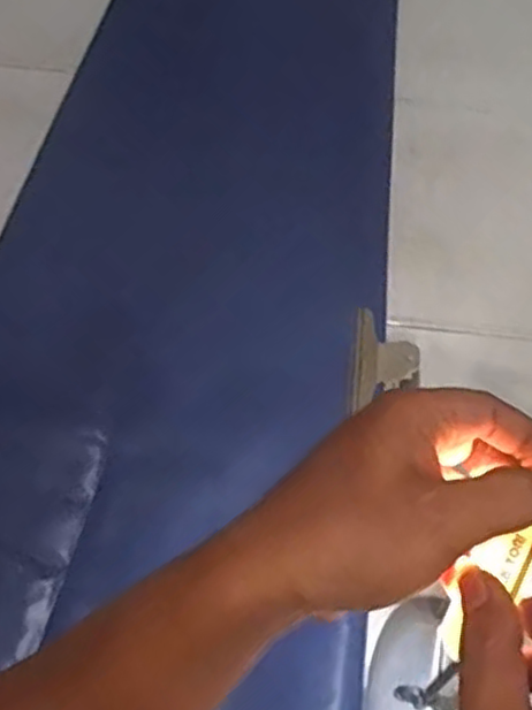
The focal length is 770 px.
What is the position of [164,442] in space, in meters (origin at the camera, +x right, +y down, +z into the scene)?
(-0.102, 0.085, 0.769)

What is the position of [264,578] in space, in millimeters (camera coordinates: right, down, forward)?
(-1, 77, 277)

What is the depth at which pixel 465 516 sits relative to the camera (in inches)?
10.96

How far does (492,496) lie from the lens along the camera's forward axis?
28.2 centimetres

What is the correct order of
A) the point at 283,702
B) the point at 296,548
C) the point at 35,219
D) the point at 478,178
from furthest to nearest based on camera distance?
1. the point at 478,178
2. the point at 35,219
3. the point at 283,702
4. the point at 296,548

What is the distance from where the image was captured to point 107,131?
0.911m

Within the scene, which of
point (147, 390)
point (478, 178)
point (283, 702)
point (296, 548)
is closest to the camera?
point (296, 548)

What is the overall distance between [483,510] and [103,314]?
0.573 metres

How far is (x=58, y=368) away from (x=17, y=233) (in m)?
0.204

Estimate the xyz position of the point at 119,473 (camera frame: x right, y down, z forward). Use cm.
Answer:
(-14.4, 11.4, 75.9)

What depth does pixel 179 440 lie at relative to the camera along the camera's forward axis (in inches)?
30.50

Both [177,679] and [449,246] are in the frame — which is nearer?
[177,679]

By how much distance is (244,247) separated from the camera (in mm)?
848

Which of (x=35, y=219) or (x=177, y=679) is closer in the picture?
(x=177, y=679)

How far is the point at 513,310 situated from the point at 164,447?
0.445m

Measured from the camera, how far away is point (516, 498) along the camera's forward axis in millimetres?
284

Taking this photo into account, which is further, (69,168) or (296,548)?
(69,168)

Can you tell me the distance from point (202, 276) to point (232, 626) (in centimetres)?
57.3

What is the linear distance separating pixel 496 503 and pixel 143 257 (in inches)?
23.60

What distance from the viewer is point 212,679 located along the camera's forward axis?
0.298m

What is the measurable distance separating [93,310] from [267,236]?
0.210 meters

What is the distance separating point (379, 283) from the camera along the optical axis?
870mm

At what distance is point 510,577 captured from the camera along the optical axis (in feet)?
0.990
